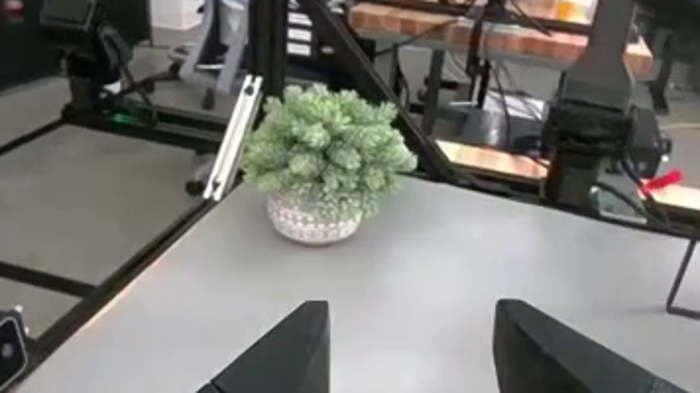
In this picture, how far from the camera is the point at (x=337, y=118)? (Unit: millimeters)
Roughly 566 millimeters from the viewpoint.

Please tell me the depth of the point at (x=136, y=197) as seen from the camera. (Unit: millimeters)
Around 2552 millimeters.

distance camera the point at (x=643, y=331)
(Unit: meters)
Approximately 0.53 meters.

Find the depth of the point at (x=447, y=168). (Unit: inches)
Roughly 29 inches from the viewpoint.

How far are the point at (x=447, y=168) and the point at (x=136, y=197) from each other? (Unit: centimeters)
Somewhere around 205 centimeters.

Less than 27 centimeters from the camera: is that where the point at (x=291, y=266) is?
Nope

